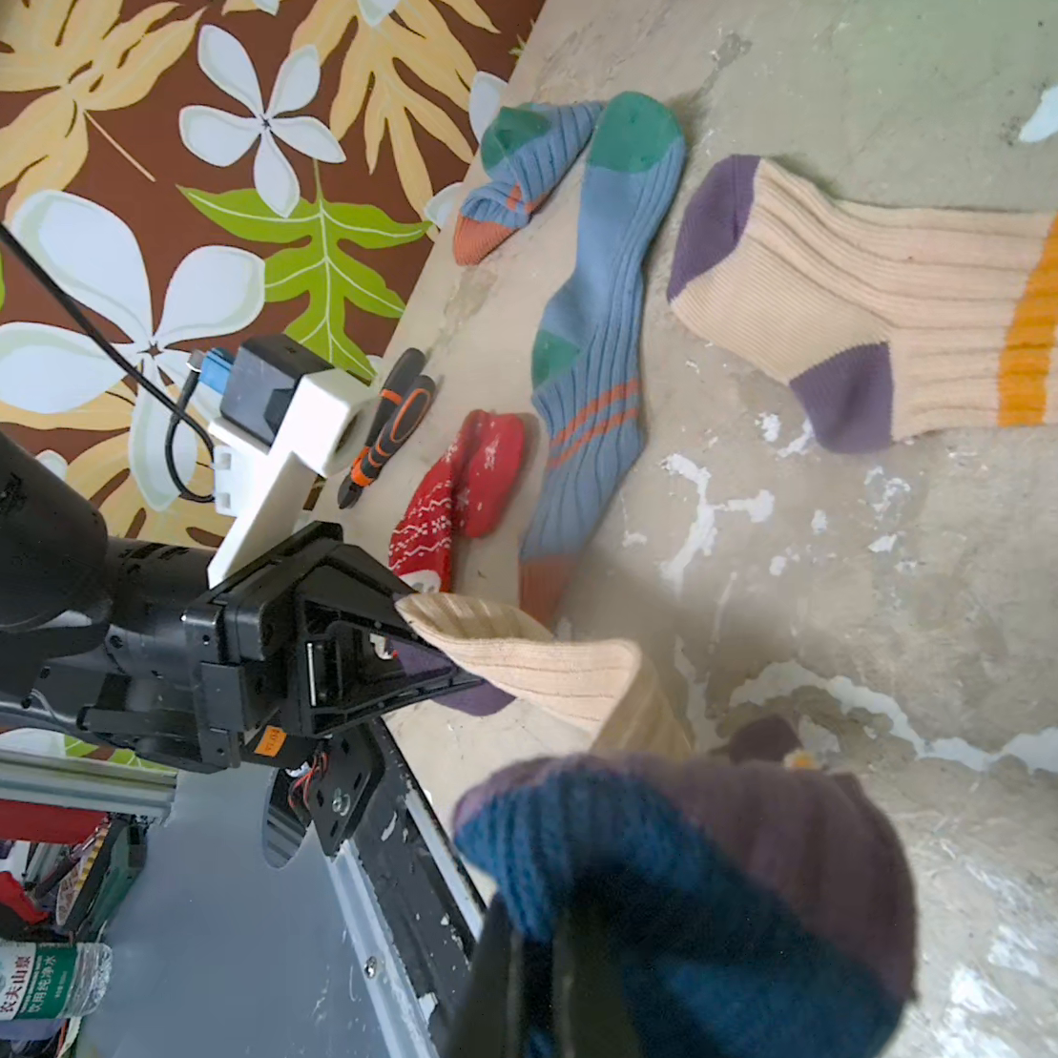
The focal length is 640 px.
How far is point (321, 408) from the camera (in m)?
0.22
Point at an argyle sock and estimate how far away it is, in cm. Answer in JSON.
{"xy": [584, 356], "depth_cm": 38.6}
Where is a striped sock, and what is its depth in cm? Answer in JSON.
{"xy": [533, 141], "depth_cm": 47.9}
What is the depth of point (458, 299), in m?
0.58
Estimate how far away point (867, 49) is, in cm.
30.6
